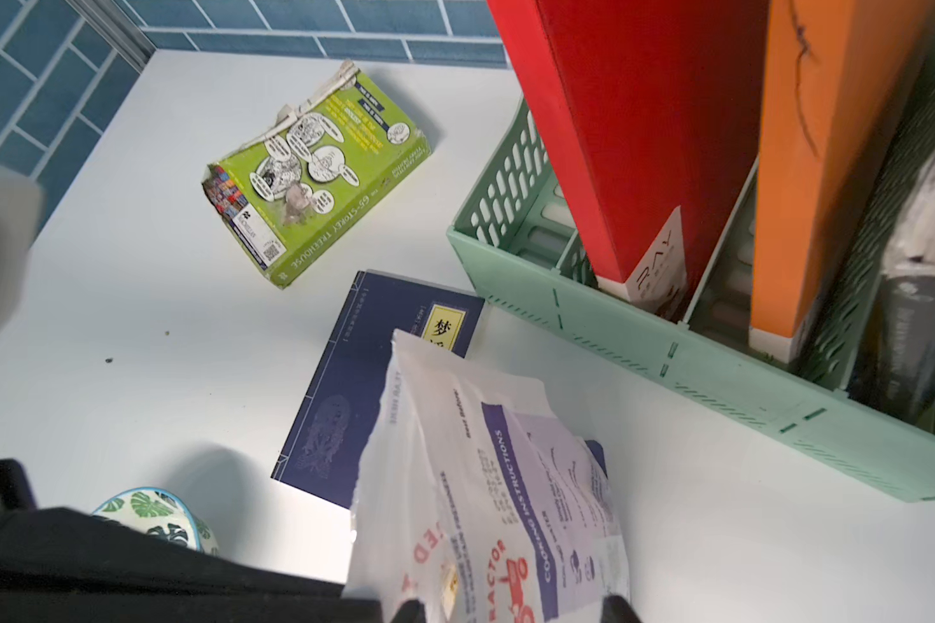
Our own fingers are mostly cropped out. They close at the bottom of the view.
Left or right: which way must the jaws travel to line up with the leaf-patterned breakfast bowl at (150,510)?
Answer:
left
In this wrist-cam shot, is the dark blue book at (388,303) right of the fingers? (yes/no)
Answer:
no
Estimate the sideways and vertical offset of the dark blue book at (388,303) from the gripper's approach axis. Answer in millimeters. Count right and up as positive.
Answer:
[-106, -36]
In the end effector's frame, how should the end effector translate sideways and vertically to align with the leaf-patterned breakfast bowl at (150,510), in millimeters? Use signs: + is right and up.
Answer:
[-273, -149]
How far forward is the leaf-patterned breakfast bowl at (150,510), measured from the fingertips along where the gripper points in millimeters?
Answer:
184
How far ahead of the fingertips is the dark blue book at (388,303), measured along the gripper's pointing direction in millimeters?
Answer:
308
